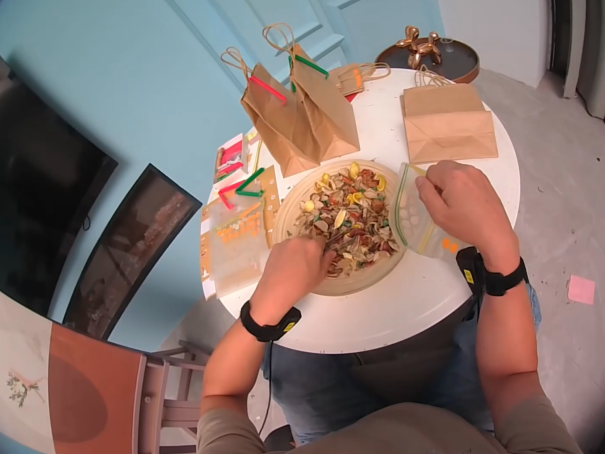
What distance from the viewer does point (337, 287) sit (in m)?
0.462

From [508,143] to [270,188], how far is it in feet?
2.039

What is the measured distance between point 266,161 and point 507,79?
5.576ft

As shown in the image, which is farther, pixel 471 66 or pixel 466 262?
pixel 471 66

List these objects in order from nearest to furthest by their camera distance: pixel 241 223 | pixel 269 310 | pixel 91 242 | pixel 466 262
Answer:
pixel 466 262
pixel 269 310
pixel 241 223
pixel 91 242

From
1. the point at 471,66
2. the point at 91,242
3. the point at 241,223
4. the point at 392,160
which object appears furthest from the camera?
the point at 91,242

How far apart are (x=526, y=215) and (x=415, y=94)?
2.505 feet

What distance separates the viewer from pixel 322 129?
23.40 inches

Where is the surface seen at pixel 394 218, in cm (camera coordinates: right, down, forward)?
(14.0, -1.3, 38.3)

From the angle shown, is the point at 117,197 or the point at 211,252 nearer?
the point at 211,252

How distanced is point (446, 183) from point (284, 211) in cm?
38.3

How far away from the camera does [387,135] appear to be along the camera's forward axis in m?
0.611

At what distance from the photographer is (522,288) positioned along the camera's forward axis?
23.5 cm

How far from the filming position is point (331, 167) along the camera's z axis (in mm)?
589

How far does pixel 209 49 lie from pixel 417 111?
0.811 metres

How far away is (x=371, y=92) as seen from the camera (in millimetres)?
718

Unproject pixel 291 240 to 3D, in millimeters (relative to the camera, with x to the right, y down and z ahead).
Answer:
(-17, 21, 408)

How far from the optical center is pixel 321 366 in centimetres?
51.3

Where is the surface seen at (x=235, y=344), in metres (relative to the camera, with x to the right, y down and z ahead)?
(-0.109, 0.183, 0.376)

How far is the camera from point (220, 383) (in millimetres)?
368

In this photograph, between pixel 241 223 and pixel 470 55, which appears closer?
pixel 241 223

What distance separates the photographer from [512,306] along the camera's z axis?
239 mm

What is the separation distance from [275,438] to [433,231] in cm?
68.5
